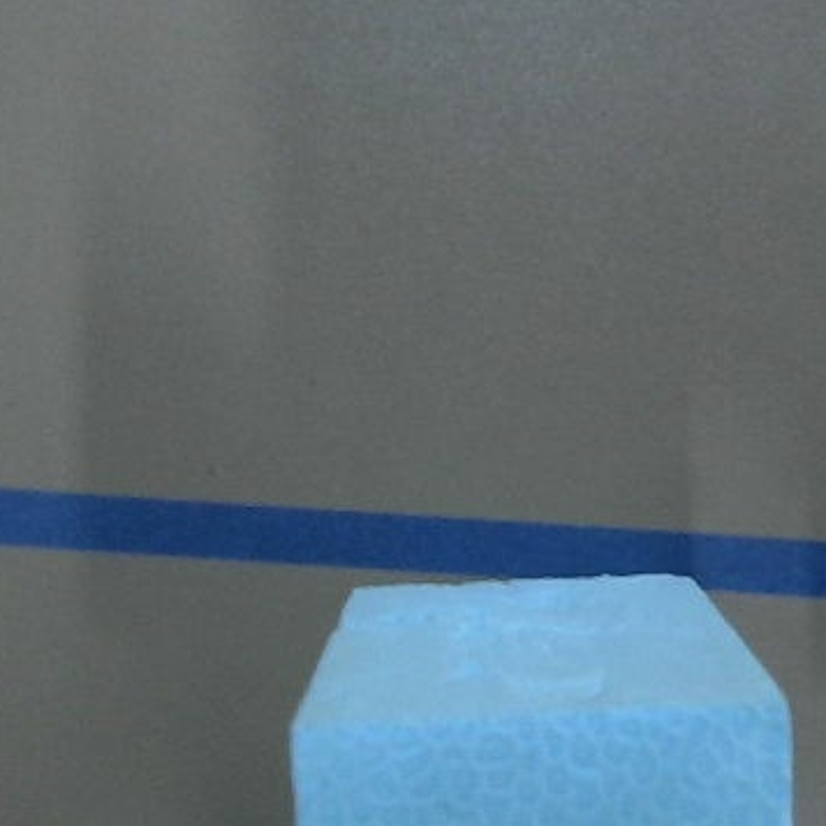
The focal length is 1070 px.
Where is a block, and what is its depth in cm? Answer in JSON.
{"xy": [510, 741], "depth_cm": 11.9}
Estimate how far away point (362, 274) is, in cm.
18.4
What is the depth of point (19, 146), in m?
0.183
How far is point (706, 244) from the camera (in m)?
0.185
